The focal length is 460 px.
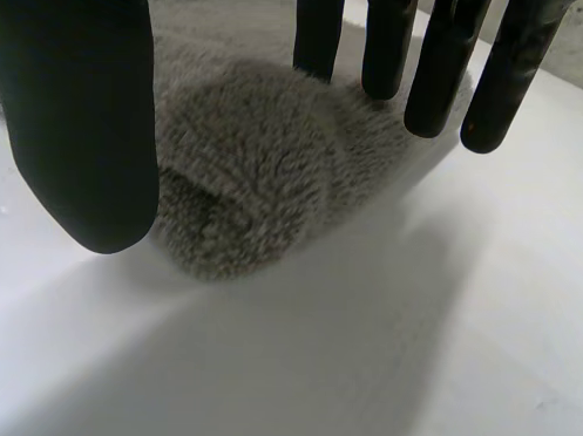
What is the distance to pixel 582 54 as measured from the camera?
1.768 ft

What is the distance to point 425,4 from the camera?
2.041ft

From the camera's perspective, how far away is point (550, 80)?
547 mm

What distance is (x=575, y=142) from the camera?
0.444m

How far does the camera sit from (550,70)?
56.4 cm
